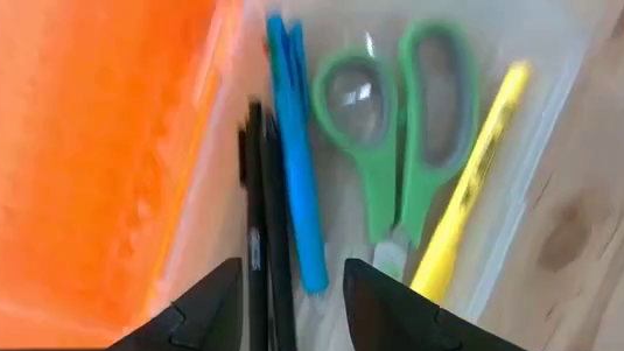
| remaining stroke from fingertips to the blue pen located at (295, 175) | 0.080 meters. |
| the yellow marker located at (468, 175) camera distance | 0.176 meters. |
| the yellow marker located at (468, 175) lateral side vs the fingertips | Right. |
